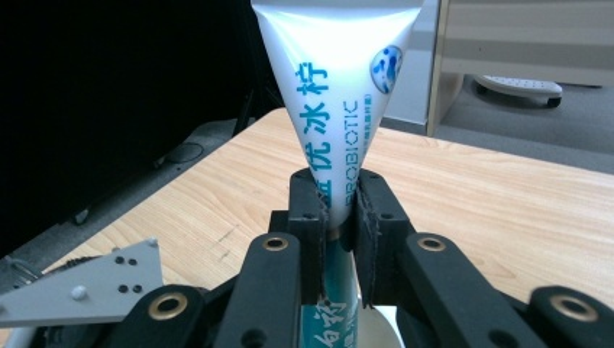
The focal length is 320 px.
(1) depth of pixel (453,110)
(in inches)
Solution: 64.8 in
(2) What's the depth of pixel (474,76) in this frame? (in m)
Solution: 1.754 m
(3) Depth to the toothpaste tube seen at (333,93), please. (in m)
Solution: 0.074 m
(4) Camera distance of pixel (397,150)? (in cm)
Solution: 43.9 cm
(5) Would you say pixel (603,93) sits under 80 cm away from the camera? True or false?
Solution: false
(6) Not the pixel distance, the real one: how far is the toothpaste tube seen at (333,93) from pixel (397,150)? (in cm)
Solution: 38.4 cm
